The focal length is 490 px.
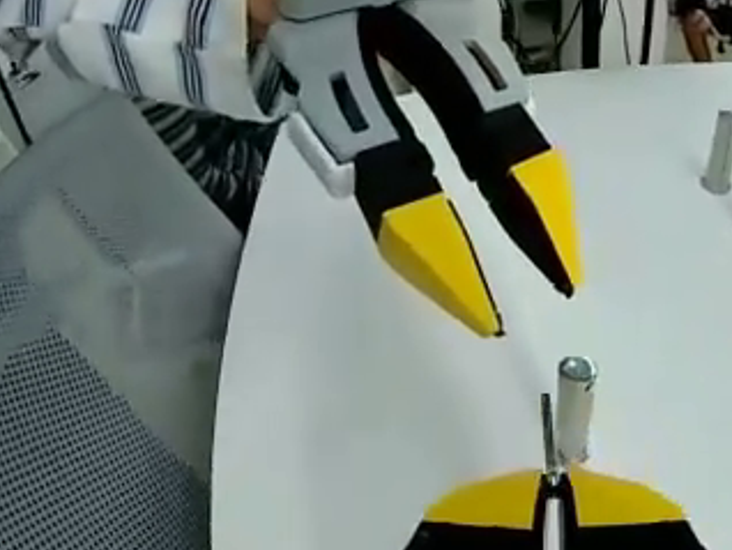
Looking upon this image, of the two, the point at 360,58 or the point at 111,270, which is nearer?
the point at 360,58

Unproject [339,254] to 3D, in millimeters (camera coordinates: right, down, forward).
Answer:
(-19, -14, 343)

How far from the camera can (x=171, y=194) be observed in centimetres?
34.7

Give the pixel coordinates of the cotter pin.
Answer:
[549,442]

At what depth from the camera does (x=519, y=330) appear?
9.92 inches

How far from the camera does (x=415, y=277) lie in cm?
14.9

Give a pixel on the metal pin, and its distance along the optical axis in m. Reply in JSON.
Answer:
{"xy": [572, 403], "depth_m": 0.160}

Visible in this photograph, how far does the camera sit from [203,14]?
0.20 meters

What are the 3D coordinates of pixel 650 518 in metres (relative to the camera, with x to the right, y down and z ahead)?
(0.051, 0.049, 0.074)

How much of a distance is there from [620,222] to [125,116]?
0.37 m

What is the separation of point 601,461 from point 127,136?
0.36 meters

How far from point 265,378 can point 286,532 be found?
0.09 m

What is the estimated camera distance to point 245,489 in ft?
0.73

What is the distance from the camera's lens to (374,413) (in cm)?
23.8

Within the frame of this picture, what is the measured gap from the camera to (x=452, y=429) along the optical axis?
0.716 feet

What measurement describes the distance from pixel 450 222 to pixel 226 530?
7.04 inches

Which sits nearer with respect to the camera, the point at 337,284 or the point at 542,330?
the point at 542,330

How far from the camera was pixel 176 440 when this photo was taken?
28.4 centimetres

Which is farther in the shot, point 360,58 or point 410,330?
point 410,330
